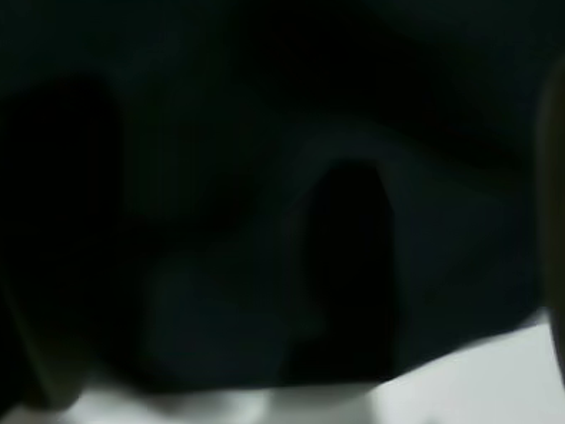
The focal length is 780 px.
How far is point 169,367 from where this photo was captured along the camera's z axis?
8.79 inches

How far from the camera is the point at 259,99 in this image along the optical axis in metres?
0.232

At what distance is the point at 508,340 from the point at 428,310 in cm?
3.5

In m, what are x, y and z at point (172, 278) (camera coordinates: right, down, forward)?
(-0.030, 0.019, 0.223)

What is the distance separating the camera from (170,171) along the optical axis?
223 mm

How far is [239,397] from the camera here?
230 mm

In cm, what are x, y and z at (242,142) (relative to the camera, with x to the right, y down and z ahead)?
(-1.1, -2.0, 22.9)

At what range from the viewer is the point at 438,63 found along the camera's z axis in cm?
24.8

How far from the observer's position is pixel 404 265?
0.797 feet

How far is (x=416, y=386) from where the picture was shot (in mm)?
250

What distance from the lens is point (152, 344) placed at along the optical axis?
0.222m

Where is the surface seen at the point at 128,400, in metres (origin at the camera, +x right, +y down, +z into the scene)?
(-0.042, 0.052, 0.220)

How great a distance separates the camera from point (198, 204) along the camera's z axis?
0.225 meters
